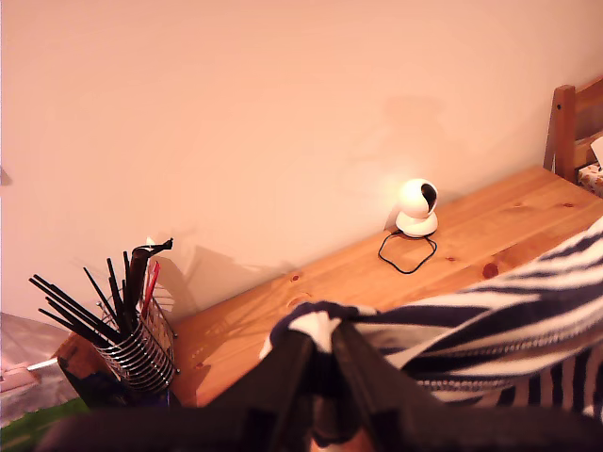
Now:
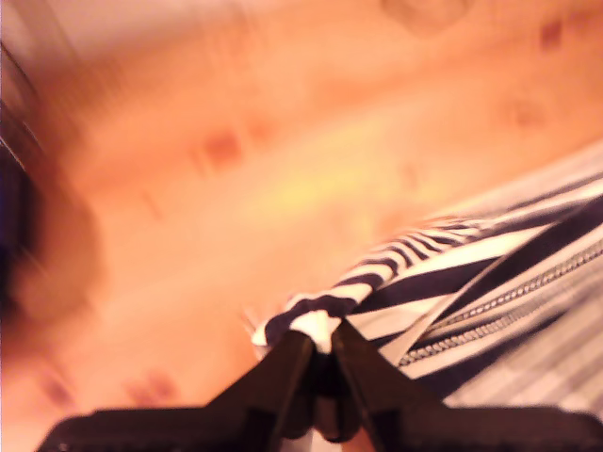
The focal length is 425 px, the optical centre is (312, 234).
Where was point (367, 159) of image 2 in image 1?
hidden
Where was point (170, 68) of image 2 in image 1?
[250, 306]
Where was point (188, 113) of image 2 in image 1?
[261, 336]
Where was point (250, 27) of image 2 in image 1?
[298, 275]
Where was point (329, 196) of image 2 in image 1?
hidden
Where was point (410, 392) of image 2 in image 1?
on the gripper
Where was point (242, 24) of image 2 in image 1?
[293, 274]
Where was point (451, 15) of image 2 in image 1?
[424, 256]
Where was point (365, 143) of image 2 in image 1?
hidden
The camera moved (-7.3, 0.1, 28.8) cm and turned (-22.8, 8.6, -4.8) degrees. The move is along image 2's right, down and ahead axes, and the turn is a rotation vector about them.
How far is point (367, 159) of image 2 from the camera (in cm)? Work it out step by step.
Same point in image 1: hidden, so can't triangulate
Depth ~ 45.7 cm
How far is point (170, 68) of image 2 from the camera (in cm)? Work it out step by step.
Same point in image 1: (250, 306)
Lens distortion: small
Without the rotation = (250, 306) rotated by (22.8, -8.6, 4.8) degrees = (182, 125)
Shift in y = 125 - 68 = 57 px
Pixels from centre = 125 - 234 = -109 px
Depth = (focal length * move down - pixels from centre * move ahead) / shift = (425 * 0.1 - (-109) * 28.8) / 57 = (42.5 - (-3139.2)) / 57 = 3181.7 / 57 = 55.8 cm
